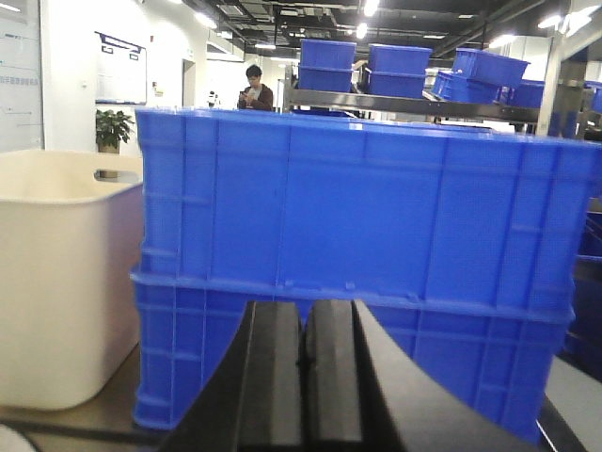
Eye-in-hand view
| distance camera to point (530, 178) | 41.2 centimetres |
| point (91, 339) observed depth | 48.6 centimetres |
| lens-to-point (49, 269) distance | 44.4 centimetres |
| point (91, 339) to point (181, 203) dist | 18.3 centimetres |
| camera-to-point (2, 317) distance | 45.8 centimetres |
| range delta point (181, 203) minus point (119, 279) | -7.9 centimetres |
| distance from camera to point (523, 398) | 45.6 centimetres |
